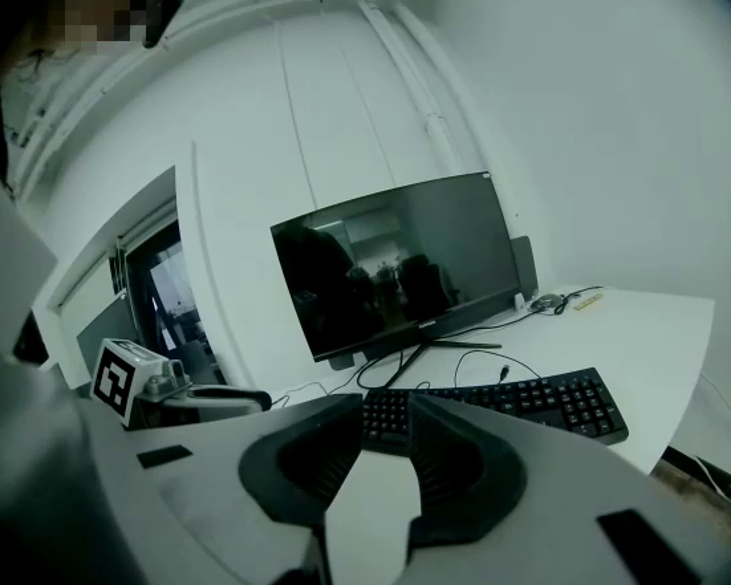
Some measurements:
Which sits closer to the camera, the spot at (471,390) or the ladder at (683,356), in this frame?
not in frame
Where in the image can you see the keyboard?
(528,398)
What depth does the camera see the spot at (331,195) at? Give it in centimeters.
about 71.5 cm
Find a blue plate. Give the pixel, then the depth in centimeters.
not found
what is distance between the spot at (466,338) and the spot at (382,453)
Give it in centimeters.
about 41.7 cm
